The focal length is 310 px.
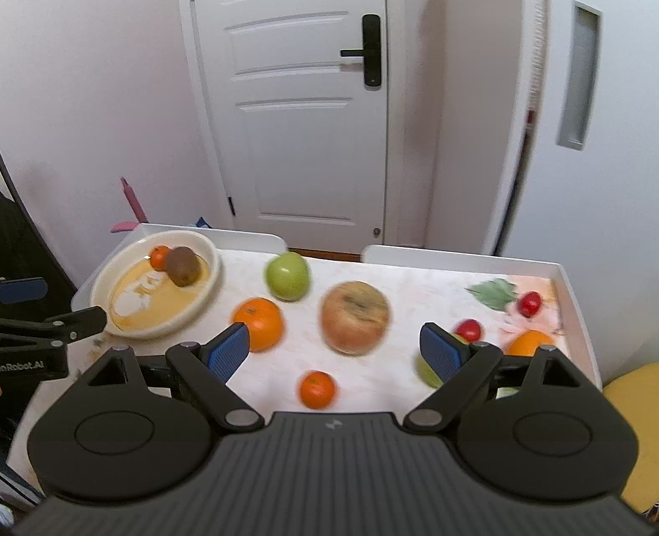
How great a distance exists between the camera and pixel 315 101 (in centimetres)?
98.9

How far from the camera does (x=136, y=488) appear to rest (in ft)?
0.111

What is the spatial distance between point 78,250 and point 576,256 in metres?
1.134

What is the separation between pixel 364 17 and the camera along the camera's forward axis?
0.736 meters

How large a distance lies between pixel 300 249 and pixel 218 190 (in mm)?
472

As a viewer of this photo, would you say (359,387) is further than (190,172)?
No

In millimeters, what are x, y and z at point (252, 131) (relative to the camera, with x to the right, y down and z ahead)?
(-307, -537, 1120)

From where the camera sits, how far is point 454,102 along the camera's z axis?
62.8 cm

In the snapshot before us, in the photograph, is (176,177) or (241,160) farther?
(241,160)

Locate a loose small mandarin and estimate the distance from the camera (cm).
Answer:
(317, 389), 24.6 cm

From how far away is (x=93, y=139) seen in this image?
659 millimetres

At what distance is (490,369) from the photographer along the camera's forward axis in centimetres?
7.5

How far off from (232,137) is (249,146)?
84 mm

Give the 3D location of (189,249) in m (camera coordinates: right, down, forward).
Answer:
(-0.185, -0.023, 0.381)

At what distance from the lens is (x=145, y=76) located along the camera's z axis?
0.777 m

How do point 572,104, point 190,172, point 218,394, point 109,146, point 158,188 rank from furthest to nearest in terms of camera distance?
point 190,172 > point 158,188 > point 109,146 > point 572,104 > point 218,394

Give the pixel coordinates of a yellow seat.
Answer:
(650,428)

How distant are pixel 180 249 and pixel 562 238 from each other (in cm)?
51.8

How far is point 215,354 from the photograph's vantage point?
0.342ft
